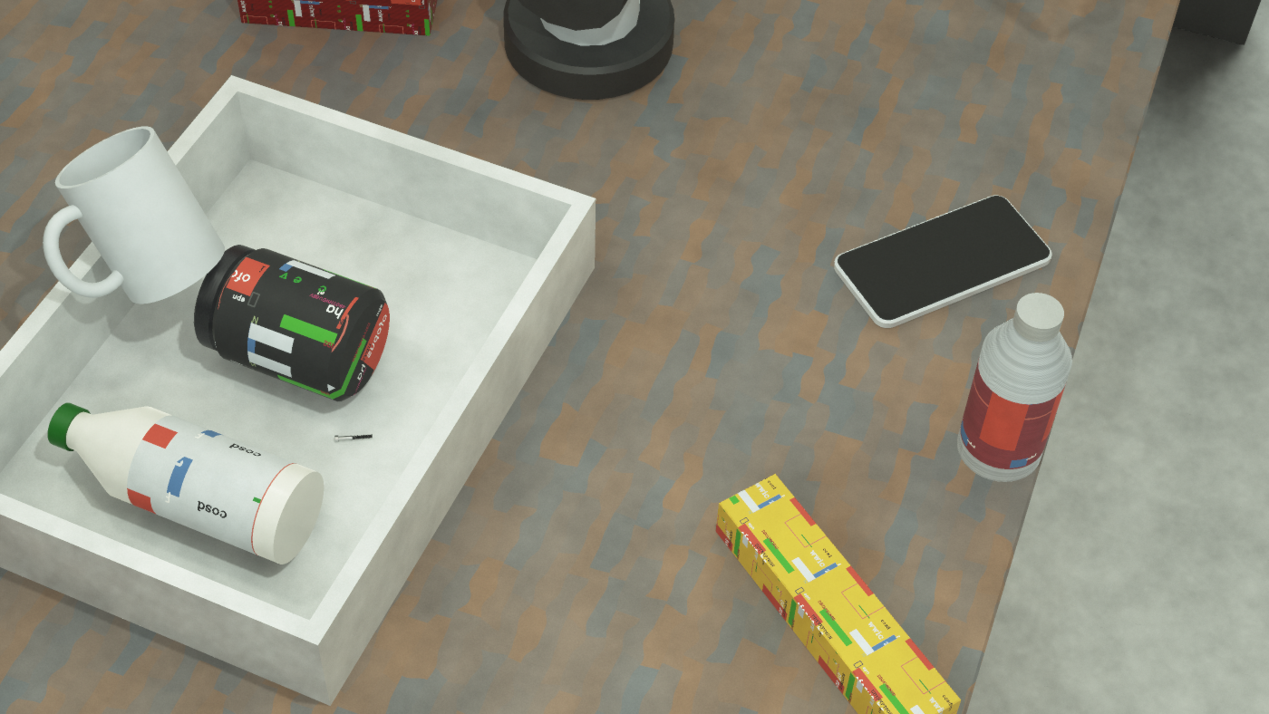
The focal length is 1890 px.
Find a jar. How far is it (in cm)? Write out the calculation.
Position in the image: (292, 321)
Edges: (200, 286), (381, 354)
Size in pixels = sqrt((381 - 200)^2 + (354 - 286)^2) = 193 px
True size ≈ 13.1 cm
Distance from the camera = focal length * true size / size in pixels = 1890 * 13.1 / 193 = 128.3 cm
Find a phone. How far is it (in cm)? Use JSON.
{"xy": [942, 261], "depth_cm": 141.4}
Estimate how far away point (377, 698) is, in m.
1.18
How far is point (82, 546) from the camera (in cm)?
116.0
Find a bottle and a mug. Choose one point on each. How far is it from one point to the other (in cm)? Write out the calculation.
Bottle: at (1016, 391), depth ≈ 122.3 cm
Mug: at (133, 219), depth ≈ 124.9 cm
Offset across the image ≈ 58.8 cm
Depth offset = 124.9 - 122.3 = 2.6 cm
Total distance = sqrt(offset across the image^2 + depth offset^2) = sqrt(58.8^2 + 2.6^2) = 58.9 cm
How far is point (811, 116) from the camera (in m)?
1.52
